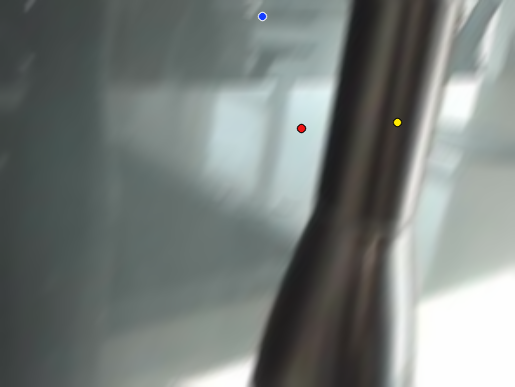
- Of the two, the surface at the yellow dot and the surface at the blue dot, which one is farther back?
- the surface at the blue dot
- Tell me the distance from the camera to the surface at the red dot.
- about 0.280 m
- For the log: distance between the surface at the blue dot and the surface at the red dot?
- about 0.045 m
